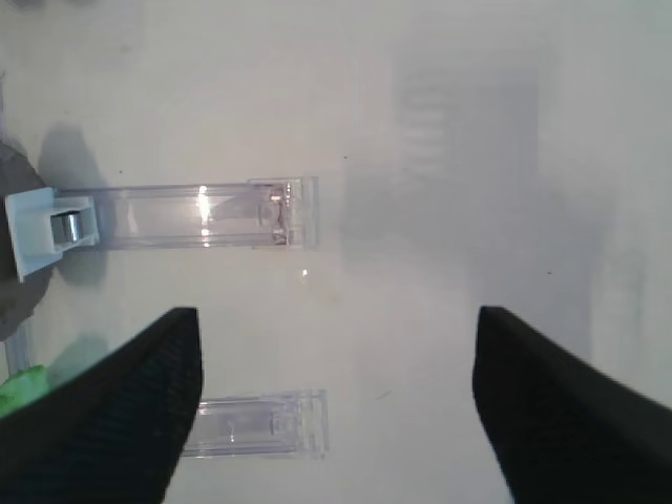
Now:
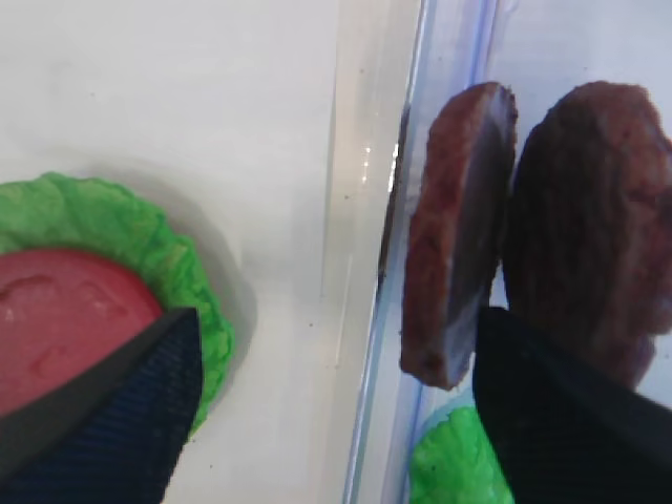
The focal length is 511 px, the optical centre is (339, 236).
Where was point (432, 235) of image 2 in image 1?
out of view
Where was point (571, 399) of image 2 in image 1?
on the gripper
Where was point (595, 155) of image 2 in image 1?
out of view
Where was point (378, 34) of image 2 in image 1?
out of view
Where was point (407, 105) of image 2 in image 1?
out of view
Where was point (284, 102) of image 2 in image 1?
out of view
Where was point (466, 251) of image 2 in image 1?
out of view
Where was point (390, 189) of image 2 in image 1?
out of view
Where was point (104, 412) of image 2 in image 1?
on the gripper
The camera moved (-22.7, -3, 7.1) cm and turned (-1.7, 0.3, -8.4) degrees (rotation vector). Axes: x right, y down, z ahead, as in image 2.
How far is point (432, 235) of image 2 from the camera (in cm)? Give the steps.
Match in image 1: out of view, so can't triangulate
Estimated depth ≈ 12.3 cm
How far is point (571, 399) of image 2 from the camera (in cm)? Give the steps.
Match in image 1: it moves with the camera, so can't triangulate
Estimated depth ≈ 7.8 cm
